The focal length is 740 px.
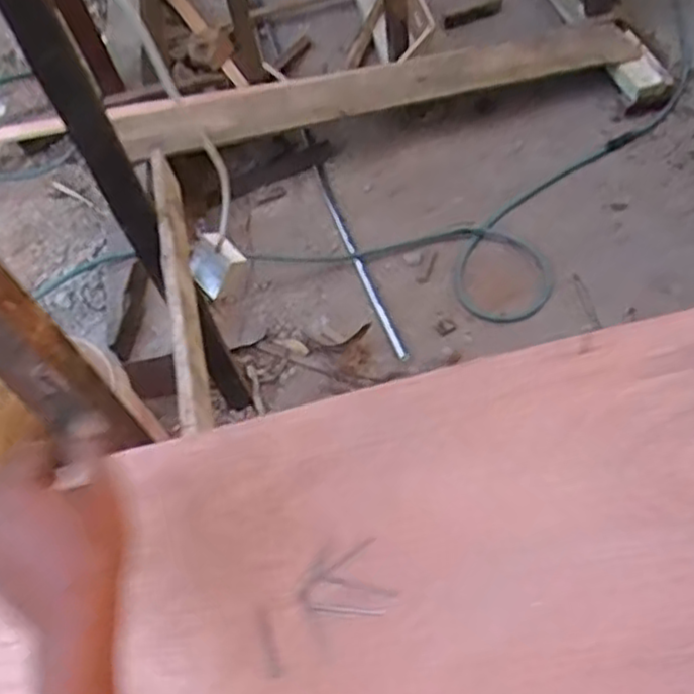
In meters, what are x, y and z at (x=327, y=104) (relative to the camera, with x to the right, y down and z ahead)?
(-0.054, -0.661, 2.007)

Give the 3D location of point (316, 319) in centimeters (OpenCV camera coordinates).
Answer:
(-7.7, -6.9, 183.7)

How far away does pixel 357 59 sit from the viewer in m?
2.285

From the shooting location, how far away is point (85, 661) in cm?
39.0

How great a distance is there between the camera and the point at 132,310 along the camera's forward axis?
1.645 metres

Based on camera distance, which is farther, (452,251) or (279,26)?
(279,26)

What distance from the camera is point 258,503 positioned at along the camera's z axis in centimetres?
57.8

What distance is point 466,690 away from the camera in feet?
1.557

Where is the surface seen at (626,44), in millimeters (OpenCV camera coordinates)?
(795, -858, 2093)

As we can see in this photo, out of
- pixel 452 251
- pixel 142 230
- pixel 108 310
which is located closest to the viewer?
pixel 142 230

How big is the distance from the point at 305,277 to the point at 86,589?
1.547 m

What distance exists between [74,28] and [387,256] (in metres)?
0.993

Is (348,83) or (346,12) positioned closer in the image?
(348,83)

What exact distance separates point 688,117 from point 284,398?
132.1cm

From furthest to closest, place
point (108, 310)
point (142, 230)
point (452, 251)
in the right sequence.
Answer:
point (452, 251) → point (108, 310) → point (142, 230)

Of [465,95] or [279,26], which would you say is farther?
[279,26]

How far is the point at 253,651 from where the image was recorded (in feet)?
1.683

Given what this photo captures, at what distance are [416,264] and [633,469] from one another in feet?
4.484

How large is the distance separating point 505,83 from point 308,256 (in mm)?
722

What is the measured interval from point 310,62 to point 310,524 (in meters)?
2.289

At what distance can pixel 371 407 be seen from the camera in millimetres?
618

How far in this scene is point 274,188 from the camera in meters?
2.063

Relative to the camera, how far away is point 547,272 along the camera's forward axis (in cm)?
176.6
